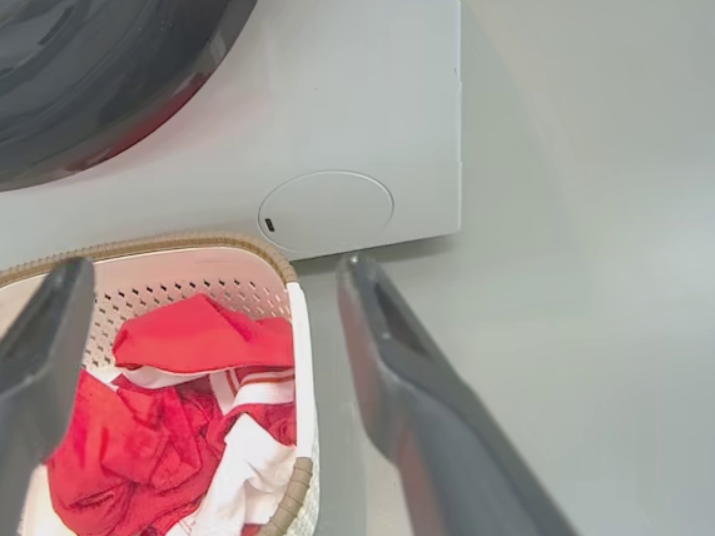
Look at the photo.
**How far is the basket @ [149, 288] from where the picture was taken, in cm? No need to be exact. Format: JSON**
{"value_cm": 47}

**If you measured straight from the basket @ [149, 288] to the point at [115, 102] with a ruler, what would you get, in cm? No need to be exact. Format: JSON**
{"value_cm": 16}

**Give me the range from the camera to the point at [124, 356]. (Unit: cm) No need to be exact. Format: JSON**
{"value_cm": 43}

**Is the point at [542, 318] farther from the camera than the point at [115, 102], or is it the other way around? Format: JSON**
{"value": "point at [542, 318]"}

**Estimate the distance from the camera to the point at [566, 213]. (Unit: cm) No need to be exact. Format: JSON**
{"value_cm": 60}

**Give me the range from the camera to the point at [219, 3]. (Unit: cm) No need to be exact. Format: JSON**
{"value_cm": 33}

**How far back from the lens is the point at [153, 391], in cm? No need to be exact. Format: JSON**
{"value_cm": 45}

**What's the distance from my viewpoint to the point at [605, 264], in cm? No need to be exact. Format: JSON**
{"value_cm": 56}

